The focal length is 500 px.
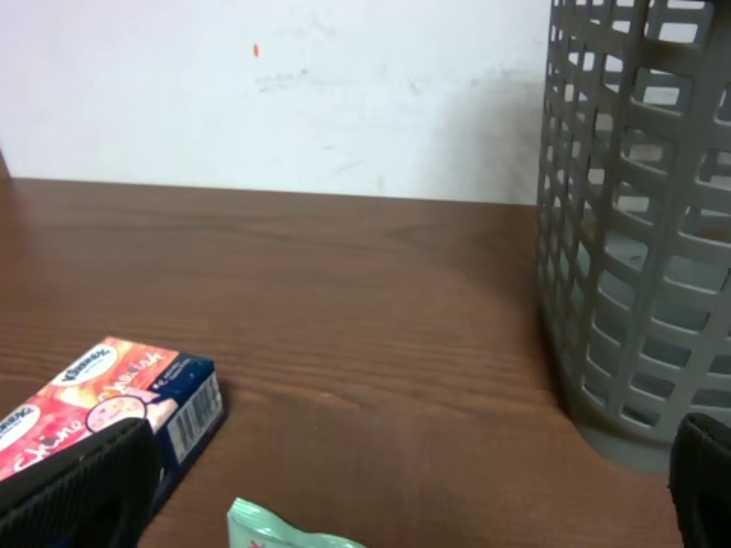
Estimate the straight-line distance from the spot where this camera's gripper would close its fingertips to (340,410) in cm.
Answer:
23.7

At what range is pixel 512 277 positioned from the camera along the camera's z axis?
0.46 metres

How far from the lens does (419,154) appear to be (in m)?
0.59

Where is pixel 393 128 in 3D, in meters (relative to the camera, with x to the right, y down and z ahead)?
(0.034, -0.171, 0.580)

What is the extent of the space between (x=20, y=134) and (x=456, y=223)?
22.25 inches

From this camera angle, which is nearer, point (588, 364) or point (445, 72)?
point (588, 364)

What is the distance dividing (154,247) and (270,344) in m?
0.21

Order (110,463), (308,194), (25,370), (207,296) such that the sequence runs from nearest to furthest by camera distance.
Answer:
(110,463), (25,370), (207,296), (308,194)

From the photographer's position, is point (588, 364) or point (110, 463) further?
point (588, 364)

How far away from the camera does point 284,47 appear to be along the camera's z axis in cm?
55.2

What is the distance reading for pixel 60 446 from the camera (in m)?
0.23

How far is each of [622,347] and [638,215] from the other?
6.6cm

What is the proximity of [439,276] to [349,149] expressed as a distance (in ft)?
0.73

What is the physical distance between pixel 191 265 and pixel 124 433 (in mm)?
413

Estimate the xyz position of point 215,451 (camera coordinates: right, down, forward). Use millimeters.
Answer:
(-89, 106, 299)

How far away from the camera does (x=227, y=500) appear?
27.1cm

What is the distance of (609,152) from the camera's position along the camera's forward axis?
0.21 metres

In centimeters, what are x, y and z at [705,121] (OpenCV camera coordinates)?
(11.8, -5.3, 16.4)

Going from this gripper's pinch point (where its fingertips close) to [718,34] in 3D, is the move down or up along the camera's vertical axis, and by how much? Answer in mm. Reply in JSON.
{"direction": "up", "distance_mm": 110}

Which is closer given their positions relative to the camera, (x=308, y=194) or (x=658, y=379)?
(x=658, y=379)

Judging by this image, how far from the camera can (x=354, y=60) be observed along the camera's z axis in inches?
21.56

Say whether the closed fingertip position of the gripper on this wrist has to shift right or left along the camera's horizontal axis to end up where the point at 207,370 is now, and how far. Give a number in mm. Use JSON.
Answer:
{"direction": "left", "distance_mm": 95}

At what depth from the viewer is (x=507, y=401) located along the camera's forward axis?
0.33 metres

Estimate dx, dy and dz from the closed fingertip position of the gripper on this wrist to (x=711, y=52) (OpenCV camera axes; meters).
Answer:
(0.109, -0.106, 0.059)

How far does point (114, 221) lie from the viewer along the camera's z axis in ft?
1.85

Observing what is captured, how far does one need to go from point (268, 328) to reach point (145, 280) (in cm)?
14.3

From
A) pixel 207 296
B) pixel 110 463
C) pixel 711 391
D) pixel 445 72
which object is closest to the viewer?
pixel 110 463
